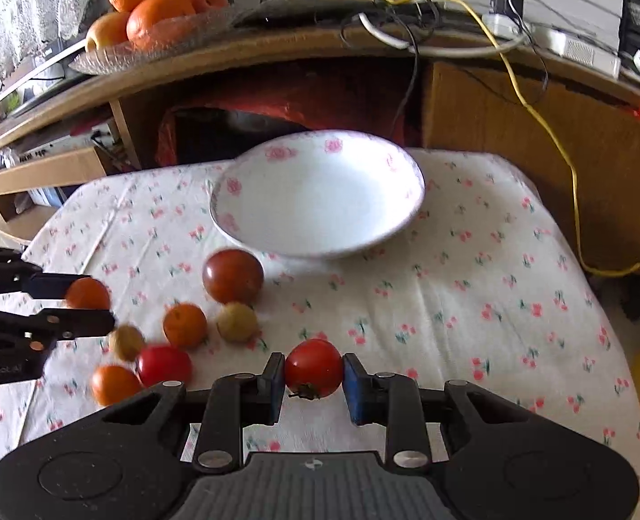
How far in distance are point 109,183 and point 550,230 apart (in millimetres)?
507

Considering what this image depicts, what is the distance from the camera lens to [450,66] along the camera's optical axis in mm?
281

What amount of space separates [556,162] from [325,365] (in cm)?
36.6

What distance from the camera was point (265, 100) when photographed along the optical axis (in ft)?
1.29

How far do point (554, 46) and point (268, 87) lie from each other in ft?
1.35

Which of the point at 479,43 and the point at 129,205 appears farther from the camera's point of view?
the point at 129,205

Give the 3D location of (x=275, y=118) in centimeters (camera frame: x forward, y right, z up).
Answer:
(42.9, -6.1, 19.6)

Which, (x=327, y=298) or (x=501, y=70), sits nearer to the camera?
(x=327, y=298)

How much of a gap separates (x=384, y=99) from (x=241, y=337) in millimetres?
431

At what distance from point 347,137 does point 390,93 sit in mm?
218

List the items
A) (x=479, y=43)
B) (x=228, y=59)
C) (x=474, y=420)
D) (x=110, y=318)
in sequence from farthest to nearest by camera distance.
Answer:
1. (x=228, y=59)
2. (x=479, y=43)
3. (x=110, y=318)
4. (x=474, y=420)

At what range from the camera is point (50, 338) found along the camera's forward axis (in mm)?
120

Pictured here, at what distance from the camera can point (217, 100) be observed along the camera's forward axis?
412 mm

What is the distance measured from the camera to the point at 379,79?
19.28 inches

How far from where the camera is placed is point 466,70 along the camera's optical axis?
0.27 meters

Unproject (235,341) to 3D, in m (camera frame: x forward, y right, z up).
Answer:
(0.210, -0.056, -0.053)

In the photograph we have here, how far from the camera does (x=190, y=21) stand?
10.70 inches

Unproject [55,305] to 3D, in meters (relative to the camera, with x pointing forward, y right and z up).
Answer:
(0.231, -0.241, -0.037)

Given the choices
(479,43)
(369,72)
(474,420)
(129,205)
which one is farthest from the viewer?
(369,72)

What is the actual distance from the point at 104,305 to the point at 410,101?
487 millimetres

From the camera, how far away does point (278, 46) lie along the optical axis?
0.29 metres

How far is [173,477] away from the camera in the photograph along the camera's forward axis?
0.148ft

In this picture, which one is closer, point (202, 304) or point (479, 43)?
point (202, 304)
